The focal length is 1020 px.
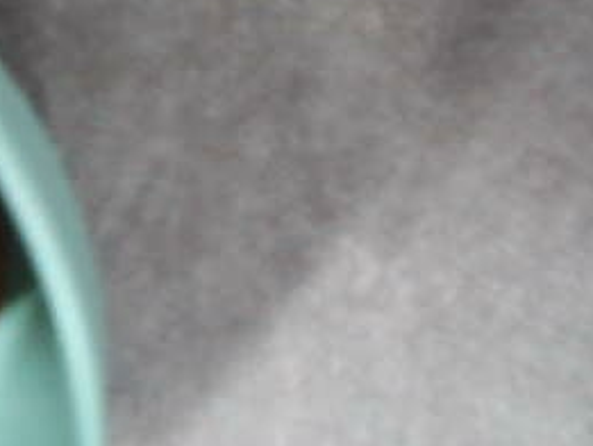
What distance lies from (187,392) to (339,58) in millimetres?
57

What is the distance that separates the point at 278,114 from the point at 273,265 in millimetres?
23

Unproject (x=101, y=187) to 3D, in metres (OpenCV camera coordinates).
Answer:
(-0.029, -0.005, 0.153)

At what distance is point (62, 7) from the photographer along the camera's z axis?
145mm

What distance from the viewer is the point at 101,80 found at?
0.148 meters

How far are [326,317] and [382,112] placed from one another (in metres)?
0.032

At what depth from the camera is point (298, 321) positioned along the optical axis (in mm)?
158

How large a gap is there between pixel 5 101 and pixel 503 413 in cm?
9.3

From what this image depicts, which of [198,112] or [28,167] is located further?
[198,112]

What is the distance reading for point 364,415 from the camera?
0.162 metres

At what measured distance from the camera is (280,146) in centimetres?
15.0

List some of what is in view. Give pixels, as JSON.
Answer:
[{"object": "mint-green bowl", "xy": [64, 356]}]

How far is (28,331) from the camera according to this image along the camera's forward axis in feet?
0.521

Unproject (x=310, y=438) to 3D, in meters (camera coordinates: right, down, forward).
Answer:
(0.002, 0.035, 0.164)

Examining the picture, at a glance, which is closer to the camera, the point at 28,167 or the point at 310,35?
the point at 28,167

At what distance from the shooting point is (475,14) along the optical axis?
0.474ft

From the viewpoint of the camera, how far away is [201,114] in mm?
149
